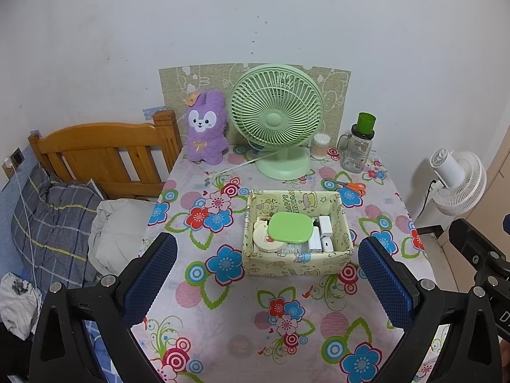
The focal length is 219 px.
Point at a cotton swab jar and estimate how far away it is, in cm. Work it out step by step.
Pixel: (321, 146)
Endpoints: (317, 160), (321, 133)
Span in the image = sqrt((321 - 317)**2 + (160 - 133)**2) = 27 px
True span ~ 9.0 cm
Depth = focal length * true span / span in the image = 219 * 9.0 / 27 = 73.0 cm
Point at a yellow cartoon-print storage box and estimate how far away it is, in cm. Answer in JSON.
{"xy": [295, 263], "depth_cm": 35.6}
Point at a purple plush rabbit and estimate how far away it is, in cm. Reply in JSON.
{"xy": [206, 129], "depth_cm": 61.7}
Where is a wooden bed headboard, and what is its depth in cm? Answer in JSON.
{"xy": [104, 154], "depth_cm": 73.4}
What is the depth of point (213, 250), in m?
0.45
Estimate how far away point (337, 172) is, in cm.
65.7
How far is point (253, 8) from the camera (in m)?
0.47
